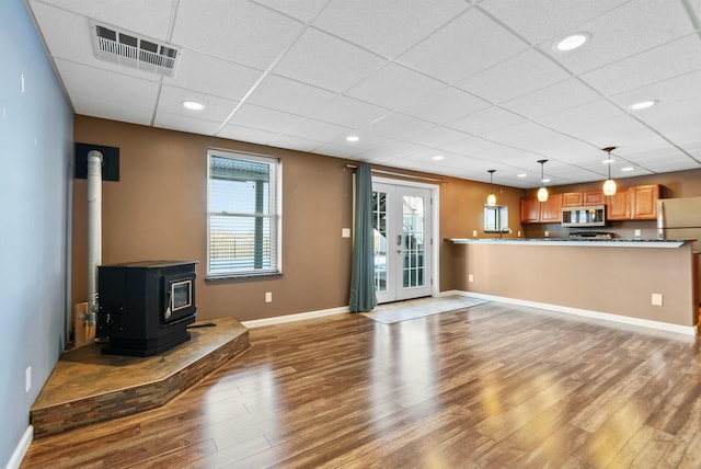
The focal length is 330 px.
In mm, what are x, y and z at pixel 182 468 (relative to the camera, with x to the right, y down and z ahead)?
(-892, 1241, 1746)

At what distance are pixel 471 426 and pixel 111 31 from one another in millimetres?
3391

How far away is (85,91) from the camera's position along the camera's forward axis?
9.44 ft

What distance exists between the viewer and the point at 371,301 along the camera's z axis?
211 inches

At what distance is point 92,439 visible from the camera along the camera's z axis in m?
2.00

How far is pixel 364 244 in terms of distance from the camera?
5.29 m

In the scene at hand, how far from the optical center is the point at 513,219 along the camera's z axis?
841 centimetres

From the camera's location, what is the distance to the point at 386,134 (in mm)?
4082

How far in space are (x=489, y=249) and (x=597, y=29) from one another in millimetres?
4763

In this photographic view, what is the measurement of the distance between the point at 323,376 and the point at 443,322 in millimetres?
2390

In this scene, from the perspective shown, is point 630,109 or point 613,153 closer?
point 630,109

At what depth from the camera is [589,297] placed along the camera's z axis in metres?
5.01

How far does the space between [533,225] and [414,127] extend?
651cm

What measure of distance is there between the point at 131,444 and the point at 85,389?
0.62 m

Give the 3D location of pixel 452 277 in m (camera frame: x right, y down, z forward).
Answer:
(2.16, 0.91, 6.93)

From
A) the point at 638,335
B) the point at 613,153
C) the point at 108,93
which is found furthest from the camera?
the point at 613,153

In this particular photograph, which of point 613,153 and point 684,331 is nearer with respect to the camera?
point 684,331

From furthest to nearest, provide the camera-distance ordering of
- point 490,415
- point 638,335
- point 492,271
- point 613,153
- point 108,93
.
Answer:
point 492,271 > point 613,153 > point 638,335 > point 108,93 > point 490,415

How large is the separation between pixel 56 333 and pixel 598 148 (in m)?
6.59

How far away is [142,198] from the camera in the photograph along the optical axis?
12.2ft

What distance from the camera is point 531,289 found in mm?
5680

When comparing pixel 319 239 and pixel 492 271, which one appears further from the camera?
pixel 492 271

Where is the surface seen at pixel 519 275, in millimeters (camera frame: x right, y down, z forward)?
(3007, 730, 5848)
